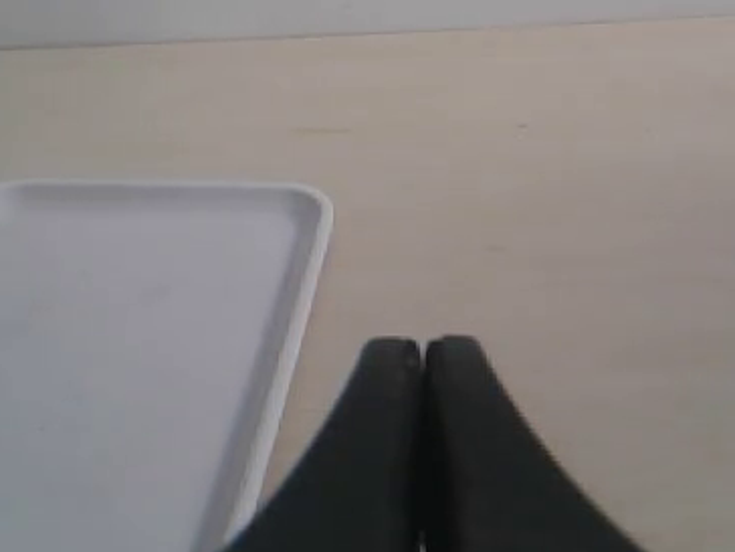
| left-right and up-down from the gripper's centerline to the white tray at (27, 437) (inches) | 5.7 left, then 6.5 down |
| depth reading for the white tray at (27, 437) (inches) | 14.9 |
